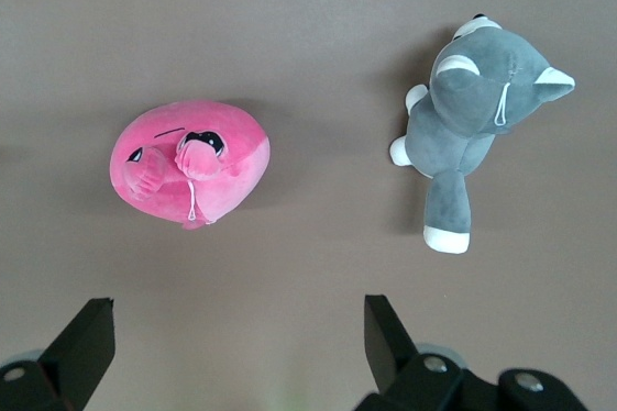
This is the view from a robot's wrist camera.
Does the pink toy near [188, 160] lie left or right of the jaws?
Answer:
left
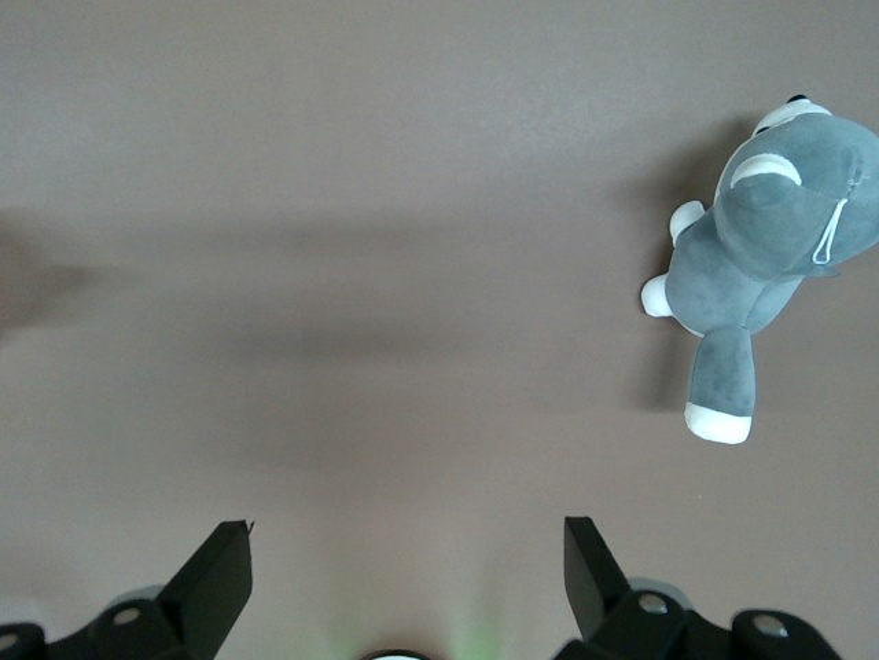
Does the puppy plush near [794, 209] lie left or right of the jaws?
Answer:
right
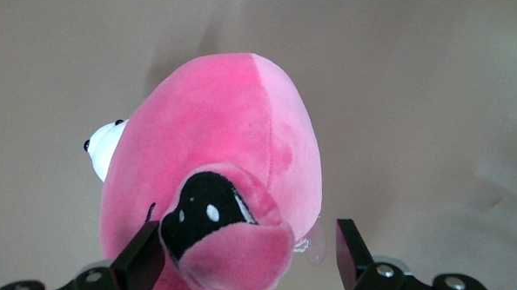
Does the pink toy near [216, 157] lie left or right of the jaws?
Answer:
left
